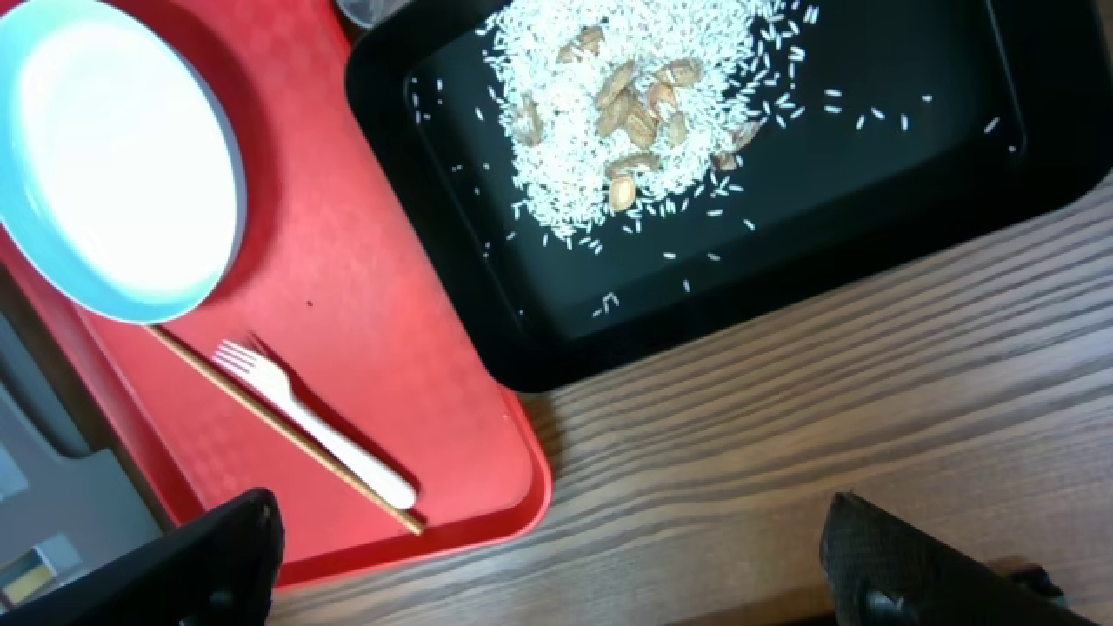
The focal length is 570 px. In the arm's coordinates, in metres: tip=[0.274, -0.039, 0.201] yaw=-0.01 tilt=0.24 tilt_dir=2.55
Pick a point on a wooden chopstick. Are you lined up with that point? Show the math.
Wooden chopstick: at (195, 362)
Spot straight below the gripper: (634, 263)
Error right in the picture: about -0.286 m
Error up in the picture: about -0.081 m
Picture right, in the arm's axes = (cos(yaw), sin(yaw)) = (cos(-0.01), sin(-0.01)) = (1.000, -0.010)
Picture up, in the arm's axes = (-sin(yaw), cos(yaw)) = (0.010, 1.000)
Move = error right * picture right + error up * picture up = -0.286 * (1.000, -0.010) + (-0.081) * (0.010, 1.000) = (-0.287, -0.078) m
Target = tip + move = (0.274, -0.039) + (-0.287, -0.078) = (-0.013, -0.117) m
Length of the move = sqrt((-0.287)^2 + (-0.078)^2) = 0.297 m
Lined up (within 0.02 m)? 0.297 >= 0.02, so no
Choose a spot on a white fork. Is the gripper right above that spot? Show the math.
White fork: at (256, 371)
Spot straight below the gripper: (634, 263)
Error right in the picture: about -0.238 m
Error up in the picture: about -0.082 m
Picture right, in the arm's axes = (cos(yaw), sin(yaw)) = (cos(-0.01), sin(-0.01)) = (1.000, -0.010)
Picture up, in the arm's axes = (-sin(yaw), cos(yaw)) = (0.010, 1.000)
Move = error right * picture right + error up * picture up = -0.238 * (1.000, -0.010) + (-0.082) * (0.010, 1.000) = (-0.239, -0.080) m
Target = tip + move = (0.274, -0.039) + (-0.239, -0.080) = (0.035, -0.119) m
Length of the move = sqrt((-0.239)^2 + (-0.080)^2) = 0.252 m
Lined up (within 0.02 m)? 0.252 >= 0.02, so no
